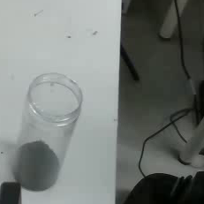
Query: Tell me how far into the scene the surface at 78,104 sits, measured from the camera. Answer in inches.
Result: The depth is 24.2 inches.
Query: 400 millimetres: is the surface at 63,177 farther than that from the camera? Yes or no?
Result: yes
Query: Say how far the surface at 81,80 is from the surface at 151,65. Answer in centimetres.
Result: It comes to 81.7 centimetres.
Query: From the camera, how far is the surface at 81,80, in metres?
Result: The surface at 81,80 sits about 0.850 metres away.
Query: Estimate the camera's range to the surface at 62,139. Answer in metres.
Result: Depth: 0.619 metres.
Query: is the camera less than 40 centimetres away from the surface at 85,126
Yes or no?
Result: no
